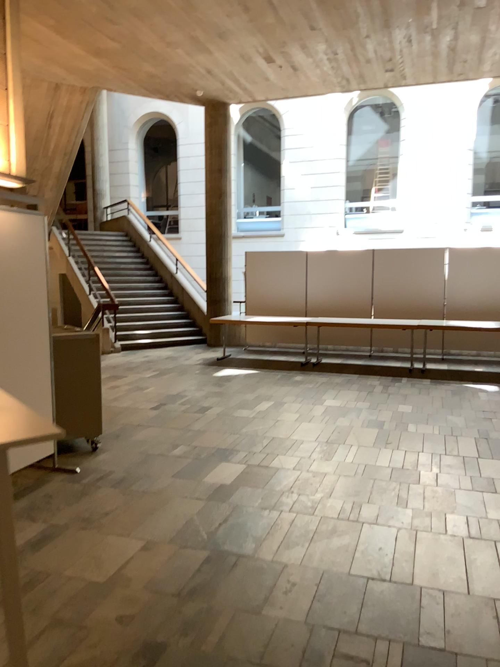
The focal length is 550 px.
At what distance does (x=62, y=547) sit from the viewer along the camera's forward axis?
3.04 m

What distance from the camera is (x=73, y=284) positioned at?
4.36 meters

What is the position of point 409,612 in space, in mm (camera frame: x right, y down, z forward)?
(709, 1268, 2461)

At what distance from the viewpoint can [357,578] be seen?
273 cm

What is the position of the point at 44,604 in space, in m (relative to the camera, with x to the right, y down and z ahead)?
(-0.93, 1.27, 2.53)

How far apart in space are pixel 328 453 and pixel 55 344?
2335 mm

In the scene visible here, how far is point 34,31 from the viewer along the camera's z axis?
411 cm

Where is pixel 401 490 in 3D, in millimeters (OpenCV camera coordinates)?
(1050, 1129, 3830)

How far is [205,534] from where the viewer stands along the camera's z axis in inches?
126

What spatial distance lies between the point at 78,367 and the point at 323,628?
286 cm

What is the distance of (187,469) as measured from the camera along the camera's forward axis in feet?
13.7

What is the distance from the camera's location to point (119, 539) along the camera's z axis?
3139mm

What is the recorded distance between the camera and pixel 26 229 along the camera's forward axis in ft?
12.6

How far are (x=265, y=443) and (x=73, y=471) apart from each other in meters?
1.59

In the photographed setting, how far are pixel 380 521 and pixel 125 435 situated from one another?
2441mm

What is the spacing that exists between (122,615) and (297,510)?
1.38m

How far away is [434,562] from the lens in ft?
9.47
